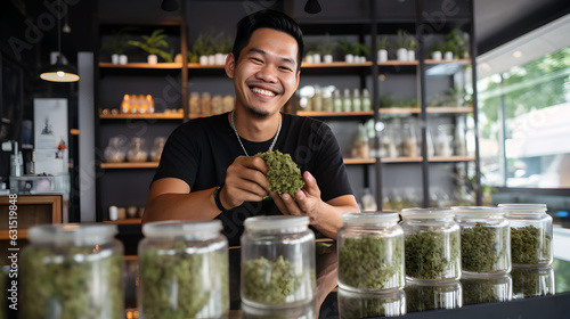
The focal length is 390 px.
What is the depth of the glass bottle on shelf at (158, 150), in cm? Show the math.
Edges: (161, 136), (152, 161)
Actual span ≈ 24.4 cm
Apparent span = √((161 − 152)² + (161 − 136)²) = 27 px
Depth = focal length × actual span / apparent span = 390 × 24.4 / 27 = 352.4 cm
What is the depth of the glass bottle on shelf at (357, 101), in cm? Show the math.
Edges: (357, 88), (357, 111)
Actual span ≈ 22.9 cm
Apparent span = 111 − 88 = 23 px
Depth = focal length × actual span / apparent span = 390 × 22.9 / 23 = 388.3 cm
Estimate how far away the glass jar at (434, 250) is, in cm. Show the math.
Edges: (430, 207), (430, 283)
Actual span ≈ 18.1 cm
Apparent span = 283 − 207 = 76 px
Depth = focal length × actual span / apparent span = 390 × 18.1 / 76 = 92.9 cm
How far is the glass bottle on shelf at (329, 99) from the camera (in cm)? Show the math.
Edges: (329, 86), (326, 111)
Actual span ≈ 24.9 cm
Apparent span = √((329 − 326)² + (111 − 86)²) = 25 px
Depth = focal length × actual span / apparent span = 390 × 24.9 / 25 = 388.4 cm
